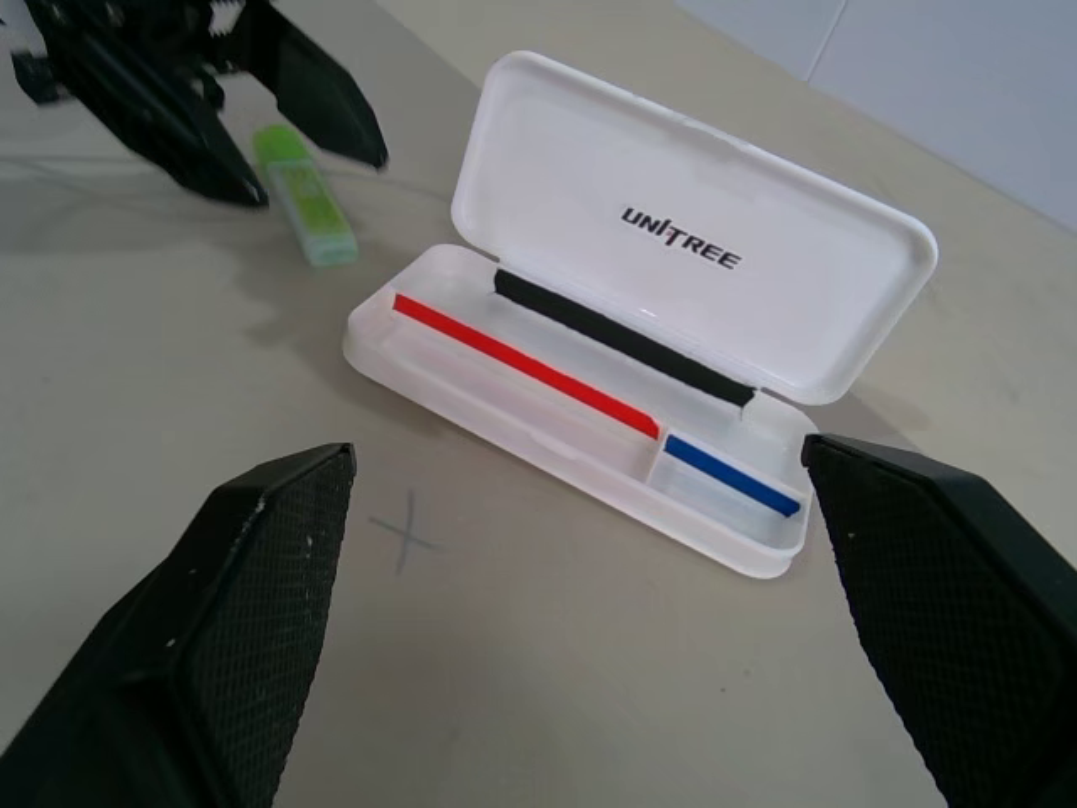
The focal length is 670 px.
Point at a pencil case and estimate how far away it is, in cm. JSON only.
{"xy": [673, 335], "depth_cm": 32.6}
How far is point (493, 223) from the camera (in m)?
0.325
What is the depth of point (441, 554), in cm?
22.8
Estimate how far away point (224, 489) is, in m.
0.076
